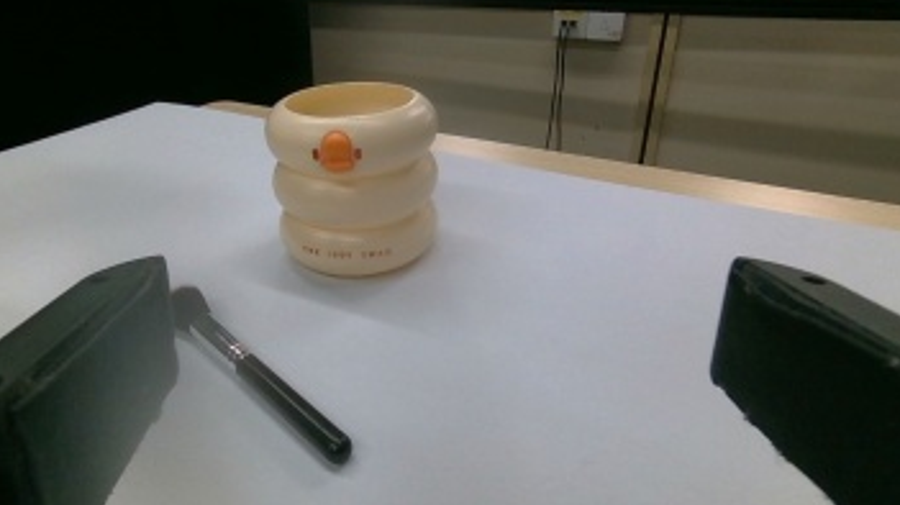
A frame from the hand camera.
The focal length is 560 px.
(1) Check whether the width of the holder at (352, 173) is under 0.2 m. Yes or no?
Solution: Yes.
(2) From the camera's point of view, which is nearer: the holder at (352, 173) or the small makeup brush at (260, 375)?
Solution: The small makeup brush.
